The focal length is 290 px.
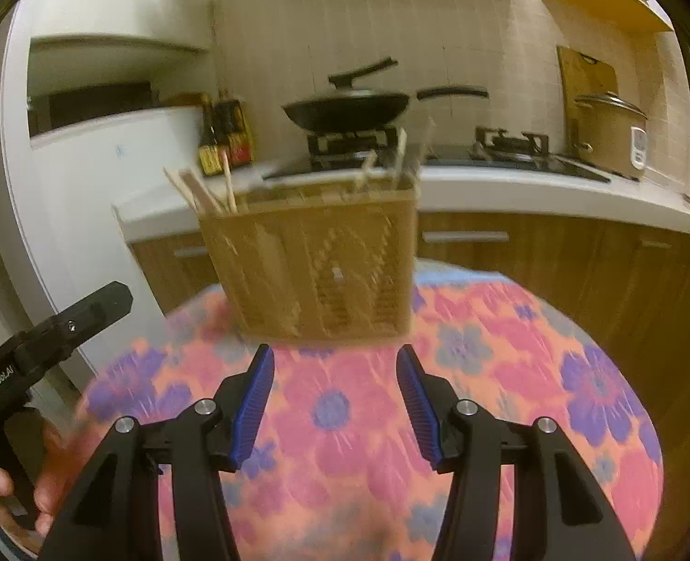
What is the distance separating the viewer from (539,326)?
254 millimetres

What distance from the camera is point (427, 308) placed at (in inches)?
12.05

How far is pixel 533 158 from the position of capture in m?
0.506

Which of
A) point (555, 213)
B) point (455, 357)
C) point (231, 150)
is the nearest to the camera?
point (455, 357)

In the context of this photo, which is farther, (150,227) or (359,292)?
(150,227)

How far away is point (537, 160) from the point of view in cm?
49.6

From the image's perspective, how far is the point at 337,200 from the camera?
19.3cm

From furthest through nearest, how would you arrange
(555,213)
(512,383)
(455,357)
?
(555,213) > (455,357) > (512,383)

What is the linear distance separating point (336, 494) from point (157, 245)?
580 millimetres

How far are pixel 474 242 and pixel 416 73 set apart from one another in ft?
2.260

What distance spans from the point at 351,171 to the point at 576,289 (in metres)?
0.505

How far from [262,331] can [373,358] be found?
4.55 inches

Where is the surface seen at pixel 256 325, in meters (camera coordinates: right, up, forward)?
(-0.089, -0.046, 0.278)

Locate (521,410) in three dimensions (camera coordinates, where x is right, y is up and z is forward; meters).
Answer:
(0.144, -0.105, 0.181)

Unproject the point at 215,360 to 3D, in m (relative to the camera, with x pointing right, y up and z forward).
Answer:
(-0.136, -0.084, 0.268)

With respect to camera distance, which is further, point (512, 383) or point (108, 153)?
point (108, 153)

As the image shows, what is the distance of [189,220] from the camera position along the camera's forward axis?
18.20 inches

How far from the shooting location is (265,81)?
0.798 metres

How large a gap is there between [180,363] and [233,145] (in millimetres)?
744

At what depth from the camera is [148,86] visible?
30.47 inches

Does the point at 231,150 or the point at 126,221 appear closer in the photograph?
the point at 126,221

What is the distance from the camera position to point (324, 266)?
22.6 centimetres

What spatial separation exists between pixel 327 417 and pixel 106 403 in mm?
254
